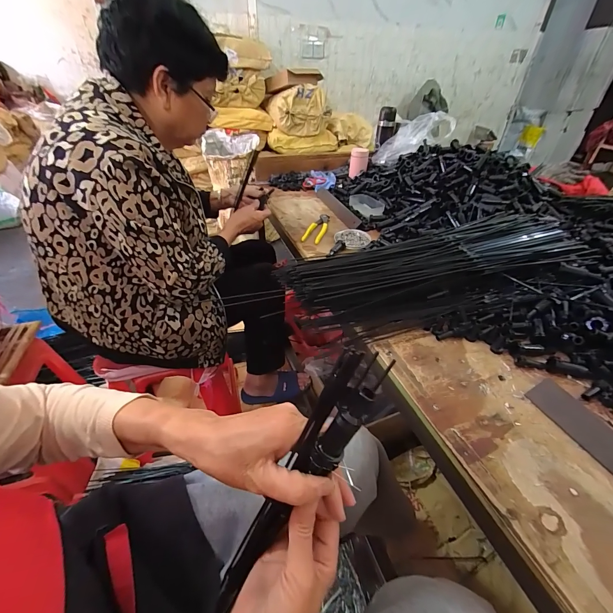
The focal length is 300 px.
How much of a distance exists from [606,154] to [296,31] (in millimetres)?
2141

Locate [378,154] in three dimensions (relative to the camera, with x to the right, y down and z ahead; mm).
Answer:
(264, -557, 1111)

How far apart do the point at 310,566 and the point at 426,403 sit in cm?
24.9

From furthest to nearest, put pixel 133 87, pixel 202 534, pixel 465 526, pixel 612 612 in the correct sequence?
pixel 465 526 > pixel 133 87 > pixel 202 534 > pixel 612 612

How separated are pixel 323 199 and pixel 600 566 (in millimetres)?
956

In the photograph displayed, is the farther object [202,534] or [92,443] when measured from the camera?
[202,534]

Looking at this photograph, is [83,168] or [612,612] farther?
[83,168]

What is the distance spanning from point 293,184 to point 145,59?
1.950 ft

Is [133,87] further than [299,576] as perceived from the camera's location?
Yes

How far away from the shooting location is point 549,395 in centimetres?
40.9

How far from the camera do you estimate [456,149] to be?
34.67 inches

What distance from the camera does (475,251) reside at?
0.555 meters

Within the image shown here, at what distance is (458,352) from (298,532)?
1.188ft

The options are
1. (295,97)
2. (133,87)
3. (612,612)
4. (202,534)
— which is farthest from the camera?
(295,97)

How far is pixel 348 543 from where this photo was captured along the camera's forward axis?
2.858 feet

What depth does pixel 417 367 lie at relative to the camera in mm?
453

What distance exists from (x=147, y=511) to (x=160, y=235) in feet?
1.485

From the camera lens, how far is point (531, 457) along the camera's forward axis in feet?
1.152

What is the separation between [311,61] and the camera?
2.190m

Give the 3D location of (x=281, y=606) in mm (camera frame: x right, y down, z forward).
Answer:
(-18, 215, 217)

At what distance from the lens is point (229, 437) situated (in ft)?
0.814

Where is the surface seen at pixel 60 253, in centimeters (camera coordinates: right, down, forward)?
(-49.0, -10.5, 60.3)

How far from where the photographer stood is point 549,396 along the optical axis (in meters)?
0.408
